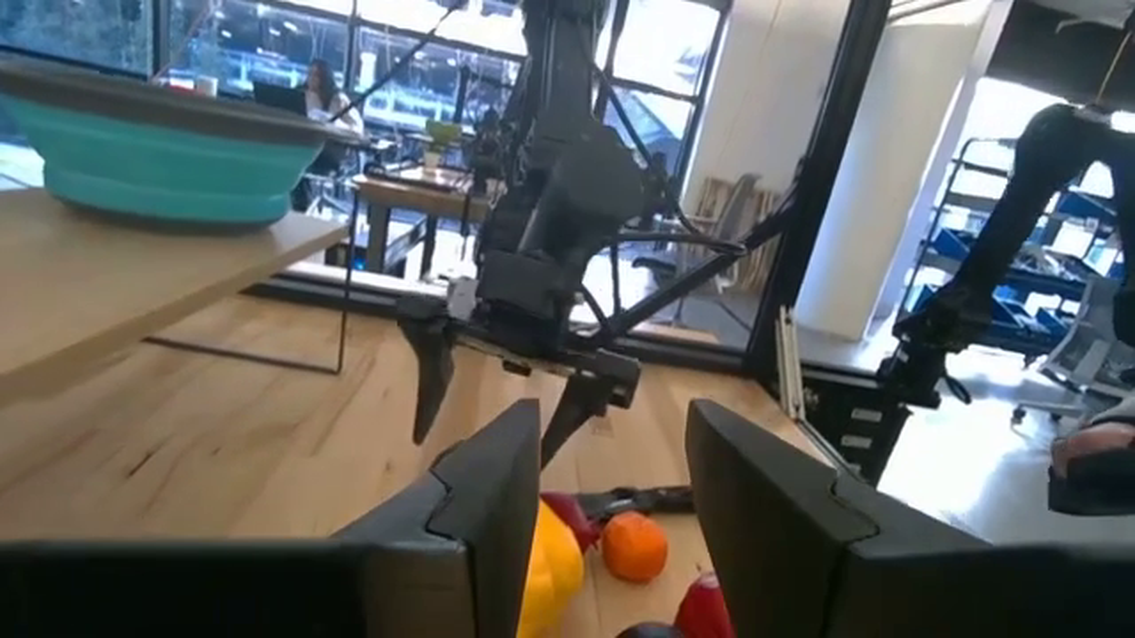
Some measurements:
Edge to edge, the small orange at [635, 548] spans 0.041 meters.
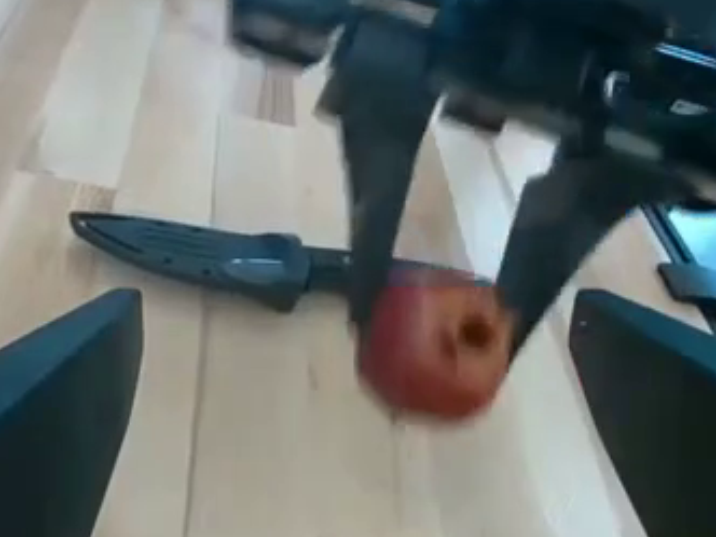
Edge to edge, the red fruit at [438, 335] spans 0.039 meters.
